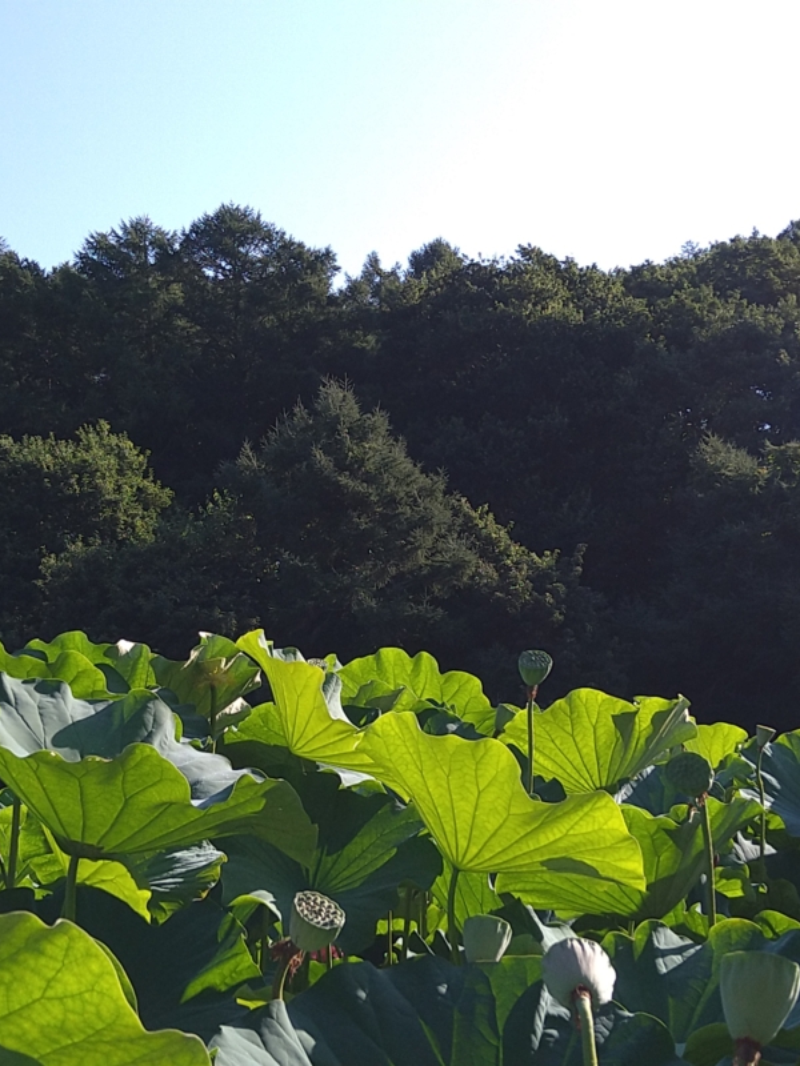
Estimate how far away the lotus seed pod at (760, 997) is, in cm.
57.6
